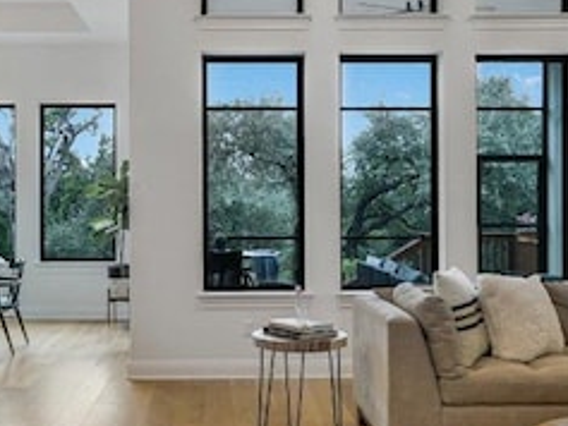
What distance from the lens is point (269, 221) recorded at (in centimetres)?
600

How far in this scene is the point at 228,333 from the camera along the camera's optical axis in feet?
19.0

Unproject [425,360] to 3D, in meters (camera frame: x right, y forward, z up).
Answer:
(0.65, 3.82, -0.69)

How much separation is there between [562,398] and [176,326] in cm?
282

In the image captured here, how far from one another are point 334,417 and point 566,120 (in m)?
3.00

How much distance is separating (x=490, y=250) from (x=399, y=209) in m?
0.74

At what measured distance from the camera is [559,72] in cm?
614

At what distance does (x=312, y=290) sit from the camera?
5.84 meters

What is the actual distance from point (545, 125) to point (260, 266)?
2.37 meters

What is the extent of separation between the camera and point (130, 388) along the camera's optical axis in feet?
17.8

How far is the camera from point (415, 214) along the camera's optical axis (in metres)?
6.06

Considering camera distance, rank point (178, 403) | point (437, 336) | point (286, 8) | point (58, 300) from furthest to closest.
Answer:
point (58, 300)
point (286, 8)
point (178, 403)
point (437, 336)

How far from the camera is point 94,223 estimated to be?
28.5ft

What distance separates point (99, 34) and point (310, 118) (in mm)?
3567

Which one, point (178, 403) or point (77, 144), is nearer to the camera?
point (178, 403)

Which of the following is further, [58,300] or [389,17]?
[58,300]

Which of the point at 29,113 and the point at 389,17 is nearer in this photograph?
the point at 389,17

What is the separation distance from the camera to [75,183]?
8965 millimetres

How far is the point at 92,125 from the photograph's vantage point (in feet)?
29.6

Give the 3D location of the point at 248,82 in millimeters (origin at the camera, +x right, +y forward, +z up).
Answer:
(-278, 6027, 974)

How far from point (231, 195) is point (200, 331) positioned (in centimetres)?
102

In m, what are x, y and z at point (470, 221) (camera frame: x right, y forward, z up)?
(1.33, 5.92, -0.06)

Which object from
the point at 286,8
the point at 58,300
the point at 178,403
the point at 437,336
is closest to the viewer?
the point at 437,336
